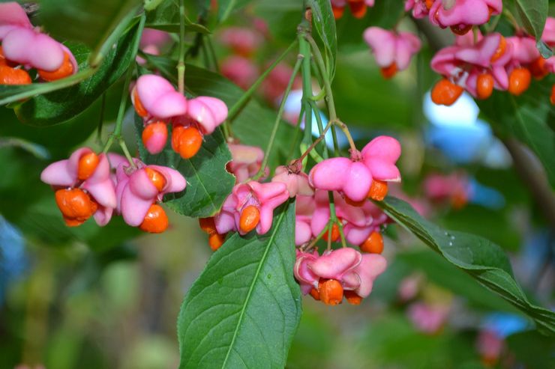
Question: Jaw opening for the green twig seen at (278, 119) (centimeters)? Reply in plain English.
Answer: Just about 0.1 cm.

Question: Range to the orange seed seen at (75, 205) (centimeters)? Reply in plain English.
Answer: Roughly 19.5 cm.

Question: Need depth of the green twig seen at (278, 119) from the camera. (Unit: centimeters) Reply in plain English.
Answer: Its depth is about 20.4 cm.

